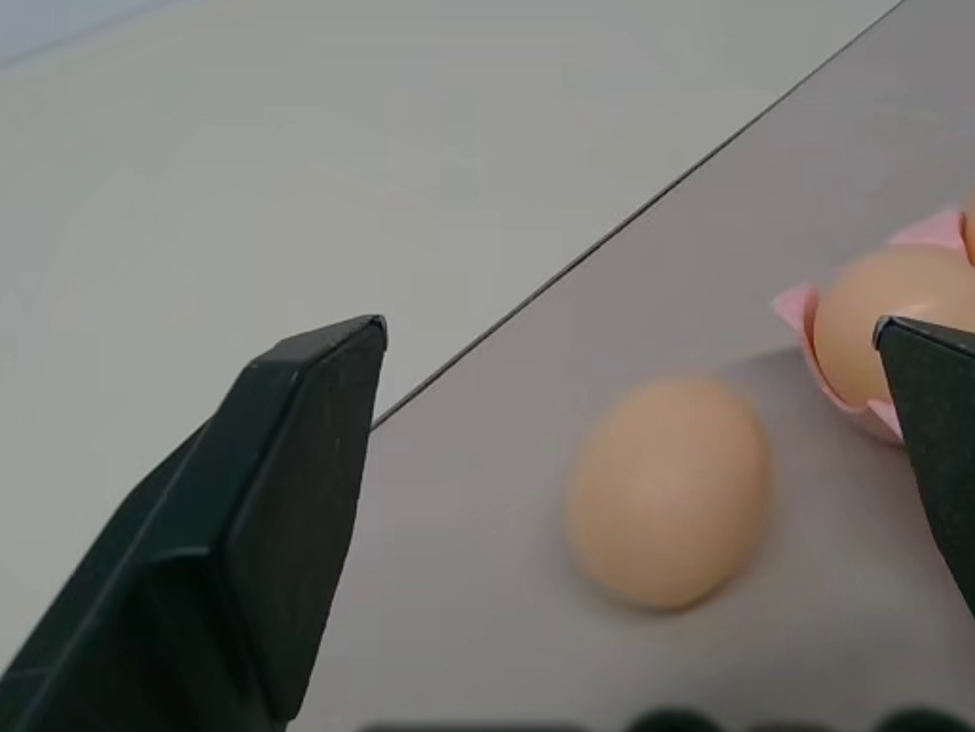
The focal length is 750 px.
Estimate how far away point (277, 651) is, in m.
0.067
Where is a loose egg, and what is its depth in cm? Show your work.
Position in the image: (670, 488)
Edge pixels: (666, 380), (666, 609)
Apparent span = 609 - 380 = 229 px
True span ≈ 4.4 cm
Distance = focal length * true span / apparent span = 750 * 4.4 / 229 = 14.4 cm
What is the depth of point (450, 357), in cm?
20.9
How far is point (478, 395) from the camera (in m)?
0.197
